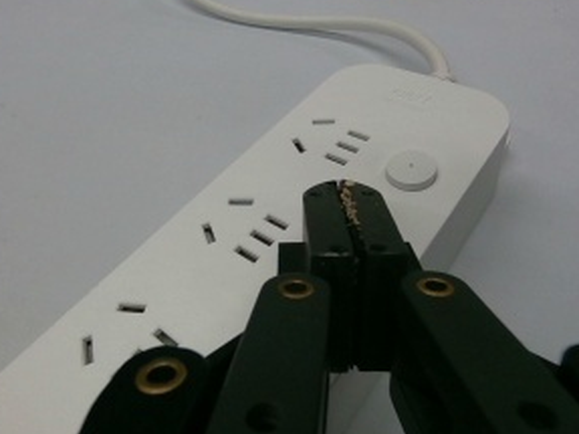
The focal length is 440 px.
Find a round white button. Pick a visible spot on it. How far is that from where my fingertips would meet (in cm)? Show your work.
Where the fingertips would meet: pixel (334, 239), depth ≈ 11.2 cm
Round white button: pixel (412, 170), depth ≈ 12.6 cm
Forward = object depth − fingertip depth = 12.6 − 11.2 = 1.4 cm
Right of the fingertips ≈ 2.3 cm
Down from the fingertips ≈ -1.9 cm
Distance = √(forward² + right² + down²) = √(1.4² + 2.3² + (-1.9)²) = 3.3 cm
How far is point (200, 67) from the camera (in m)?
0.25
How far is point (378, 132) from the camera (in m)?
0.14
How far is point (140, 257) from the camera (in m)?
0.12
